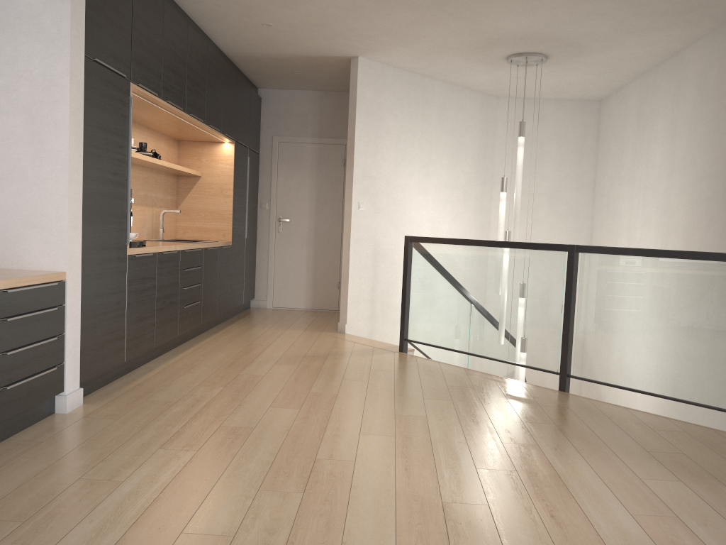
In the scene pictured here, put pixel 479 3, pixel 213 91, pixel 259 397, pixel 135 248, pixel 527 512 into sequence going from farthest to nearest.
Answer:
1. pixel 213 91
2. pixel 479 3
3. pixel 135 248
4. pixel 259 397
5. pixel 527 512

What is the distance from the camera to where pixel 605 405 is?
3.98 meters

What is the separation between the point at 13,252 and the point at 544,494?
2.85m

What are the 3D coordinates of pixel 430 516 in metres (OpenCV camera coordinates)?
(0.25, 0.90, 2.31)

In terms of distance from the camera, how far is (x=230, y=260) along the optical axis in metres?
6.59

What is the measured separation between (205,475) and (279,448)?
1.43ft

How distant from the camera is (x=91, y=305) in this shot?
141 inches

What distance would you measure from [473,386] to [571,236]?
3.98 meters

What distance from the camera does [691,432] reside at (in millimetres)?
3489

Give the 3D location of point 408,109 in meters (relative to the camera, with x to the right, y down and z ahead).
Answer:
(0.48, -1.70, 6.58)

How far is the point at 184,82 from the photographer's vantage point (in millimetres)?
4938

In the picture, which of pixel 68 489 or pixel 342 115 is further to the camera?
pixel 342 115

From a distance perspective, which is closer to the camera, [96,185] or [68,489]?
[68,489]

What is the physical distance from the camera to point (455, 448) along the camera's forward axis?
306 cm

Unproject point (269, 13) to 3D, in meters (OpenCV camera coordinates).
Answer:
(-0.74, -2.04, 4.94)

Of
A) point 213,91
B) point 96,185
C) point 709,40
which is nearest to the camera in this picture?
point 96,185

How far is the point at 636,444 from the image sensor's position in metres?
3.24

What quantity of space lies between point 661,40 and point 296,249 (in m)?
4.52

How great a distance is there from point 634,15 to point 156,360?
4.35 metres

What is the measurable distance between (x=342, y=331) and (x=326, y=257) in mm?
1739

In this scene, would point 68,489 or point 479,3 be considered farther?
point 479,3

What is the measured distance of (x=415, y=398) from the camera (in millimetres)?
3939

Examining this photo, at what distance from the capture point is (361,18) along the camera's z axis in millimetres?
4978
